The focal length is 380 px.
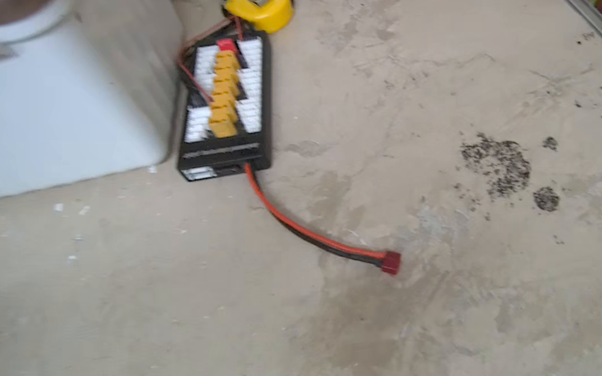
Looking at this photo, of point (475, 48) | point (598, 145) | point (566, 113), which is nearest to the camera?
point (598, 145)

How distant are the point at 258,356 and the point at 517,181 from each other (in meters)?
0.211

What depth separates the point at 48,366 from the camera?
28.3 cm

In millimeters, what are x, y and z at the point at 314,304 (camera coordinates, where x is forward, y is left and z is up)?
(256, -10, -72)

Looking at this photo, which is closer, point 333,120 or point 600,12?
point 333,120

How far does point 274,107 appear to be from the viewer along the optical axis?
0.350 meters

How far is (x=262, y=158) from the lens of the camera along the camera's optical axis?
0.308 metres

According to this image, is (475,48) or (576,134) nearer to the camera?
(576,134)

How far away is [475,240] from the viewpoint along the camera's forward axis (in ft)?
0.809

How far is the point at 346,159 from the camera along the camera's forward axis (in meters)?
0.305

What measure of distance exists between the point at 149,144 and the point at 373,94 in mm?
179

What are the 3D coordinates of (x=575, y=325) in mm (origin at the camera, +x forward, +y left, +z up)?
(205, -167, -80)

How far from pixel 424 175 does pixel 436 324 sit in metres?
0.104

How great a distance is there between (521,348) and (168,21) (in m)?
0.377

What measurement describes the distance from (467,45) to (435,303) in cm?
23.2

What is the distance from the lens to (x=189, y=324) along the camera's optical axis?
272mm

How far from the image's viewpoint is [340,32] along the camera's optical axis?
0.382 m

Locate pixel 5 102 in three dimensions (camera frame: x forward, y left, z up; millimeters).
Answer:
(271, 167, 47)

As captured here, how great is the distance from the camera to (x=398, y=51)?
0.352 metres

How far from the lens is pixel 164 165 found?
0.345 m

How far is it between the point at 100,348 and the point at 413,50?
32.3 centimetres

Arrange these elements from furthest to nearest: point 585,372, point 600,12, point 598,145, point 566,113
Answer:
1. point 600,12
2. point 566,113
3. point 598,145
4. point 585,372

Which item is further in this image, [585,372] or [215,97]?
[215,97]
